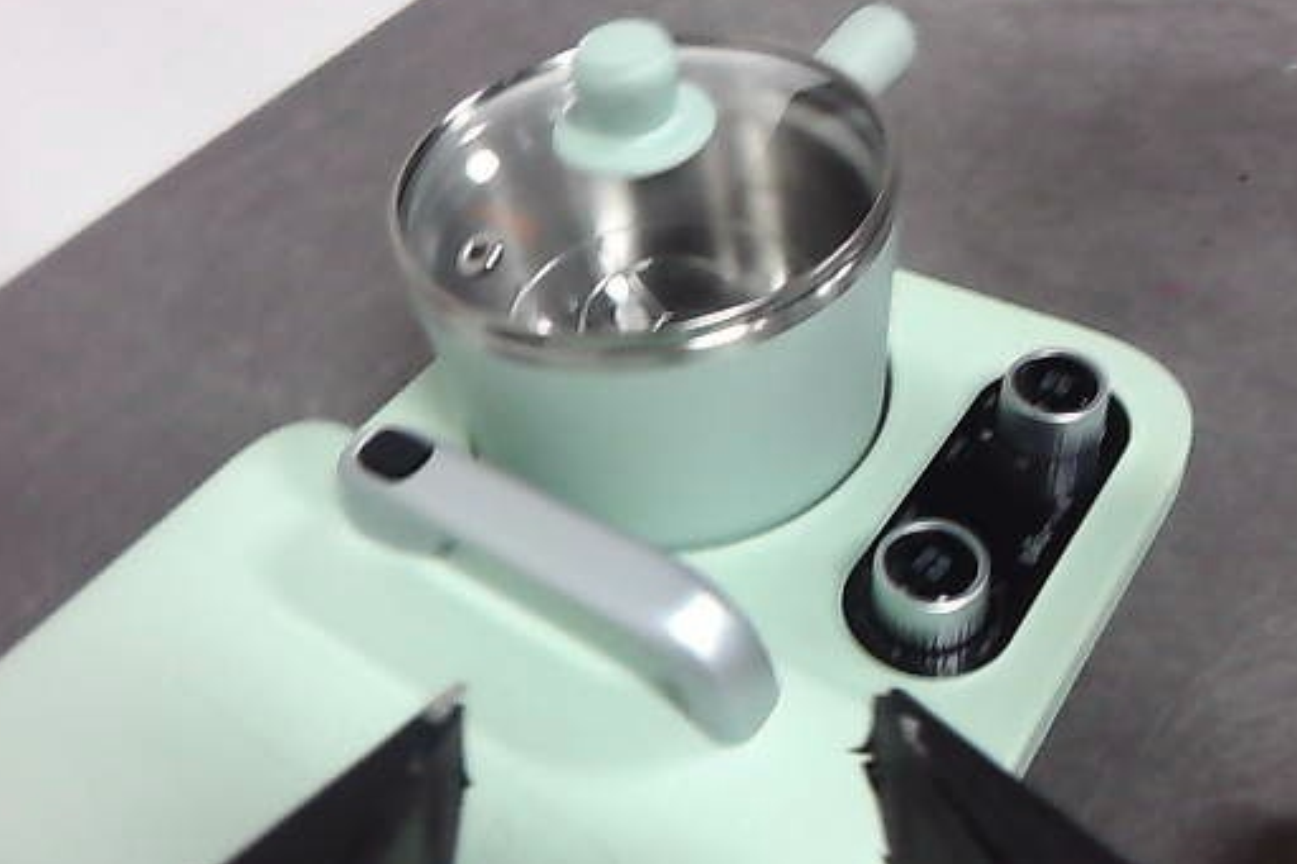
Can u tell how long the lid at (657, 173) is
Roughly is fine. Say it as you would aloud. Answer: sixteen centimetres
